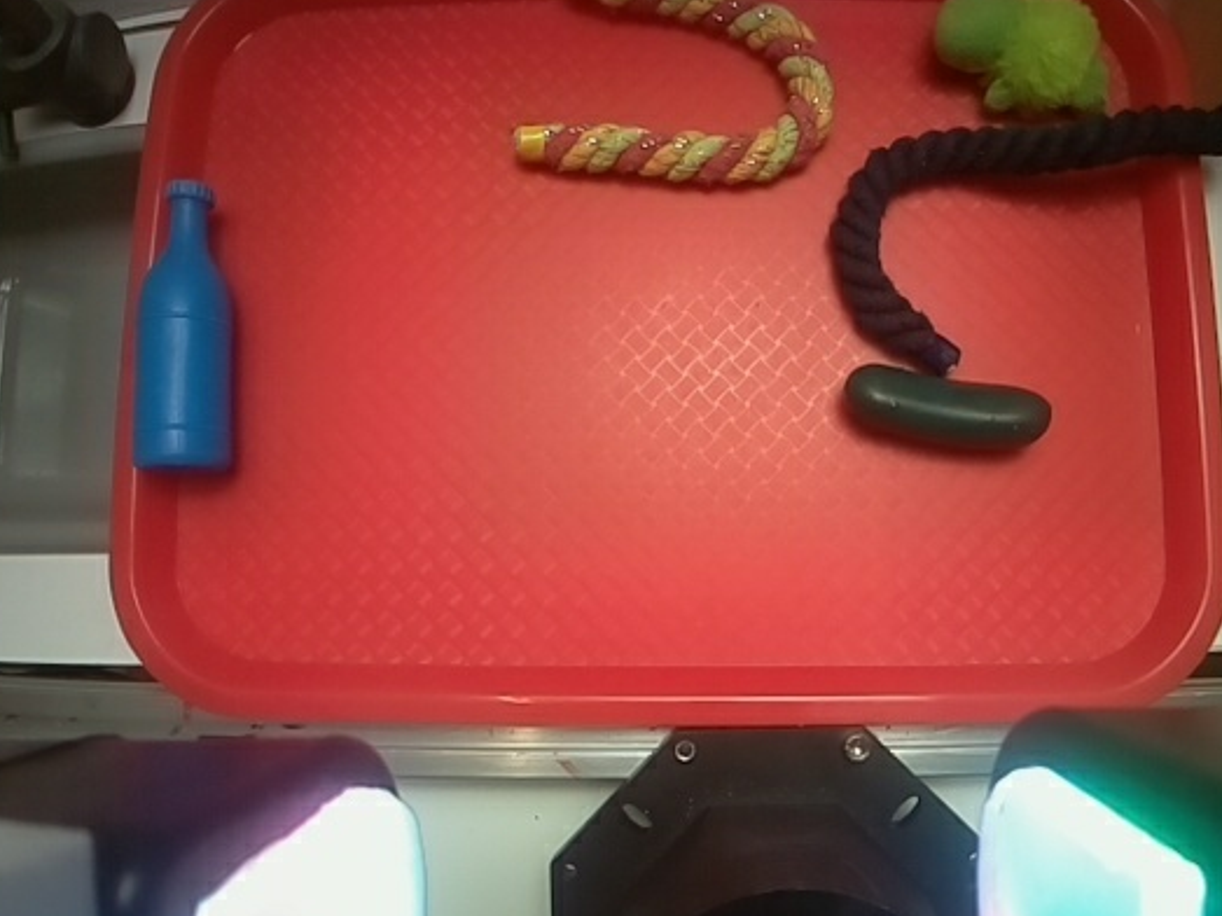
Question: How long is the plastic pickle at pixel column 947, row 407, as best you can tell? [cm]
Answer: I'd guess 7 cm.

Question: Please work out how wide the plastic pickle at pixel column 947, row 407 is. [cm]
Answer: roughly 2 cm

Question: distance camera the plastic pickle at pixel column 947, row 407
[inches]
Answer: I'd estimate 11 in.

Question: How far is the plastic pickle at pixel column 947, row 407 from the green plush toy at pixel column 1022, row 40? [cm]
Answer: Roughly 14 cm in a straight line.

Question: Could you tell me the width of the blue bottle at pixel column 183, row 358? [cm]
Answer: The blue bottle at pixel column 183, row 358: about 3 cm.

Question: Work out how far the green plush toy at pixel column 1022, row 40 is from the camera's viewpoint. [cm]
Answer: The green plush toy at pixel column 1022, row 40 sits about 27 cm away.

